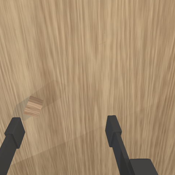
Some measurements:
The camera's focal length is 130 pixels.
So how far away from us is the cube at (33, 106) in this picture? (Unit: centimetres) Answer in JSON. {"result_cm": 26.2}
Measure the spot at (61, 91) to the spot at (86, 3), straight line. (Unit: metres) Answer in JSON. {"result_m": 0.190}
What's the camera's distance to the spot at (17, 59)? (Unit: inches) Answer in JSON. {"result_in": 10.0}
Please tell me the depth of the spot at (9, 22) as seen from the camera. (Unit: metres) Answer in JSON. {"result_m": 0.231}
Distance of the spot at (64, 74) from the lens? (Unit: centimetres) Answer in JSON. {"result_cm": 29.2}
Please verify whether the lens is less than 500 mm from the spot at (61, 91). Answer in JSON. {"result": true}
